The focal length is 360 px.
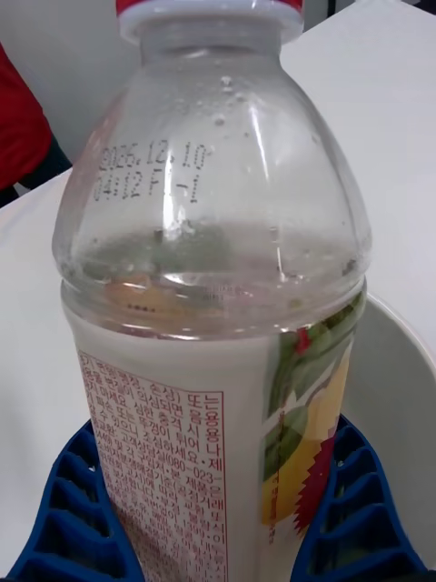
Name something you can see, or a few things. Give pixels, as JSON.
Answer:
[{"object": "bottle", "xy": [219, 274]}]

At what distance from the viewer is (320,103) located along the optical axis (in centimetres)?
62.9

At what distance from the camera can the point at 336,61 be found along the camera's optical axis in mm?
672

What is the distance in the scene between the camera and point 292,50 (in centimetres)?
72.0

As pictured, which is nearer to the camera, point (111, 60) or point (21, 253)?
point (21, 253)

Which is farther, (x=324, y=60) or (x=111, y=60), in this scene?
(x=111, y=60)

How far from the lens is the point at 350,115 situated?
599mm

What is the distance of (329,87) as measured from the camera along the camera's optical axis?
643 mm

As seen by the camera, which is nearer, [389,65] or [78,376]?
[78,376]

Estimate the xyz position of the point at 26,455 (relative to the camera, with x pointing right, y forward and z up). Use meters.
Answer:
(-0.232, 0.437, -0.200)

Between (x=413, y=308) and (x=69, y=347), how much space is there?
1.490 ft

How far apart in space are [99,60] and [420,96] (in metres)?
1.099

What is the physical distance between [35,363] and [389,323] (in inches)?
18.09

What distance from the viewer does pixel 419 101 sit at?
0.574 m

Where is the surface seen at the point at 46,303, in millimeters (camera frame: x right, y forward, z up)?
(-255, 541, -14)

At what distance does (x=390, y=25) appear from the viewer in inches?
26.57

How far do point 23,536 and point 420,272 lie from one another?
0.564 metres

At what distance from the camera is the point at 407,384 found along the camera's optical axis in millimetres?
215
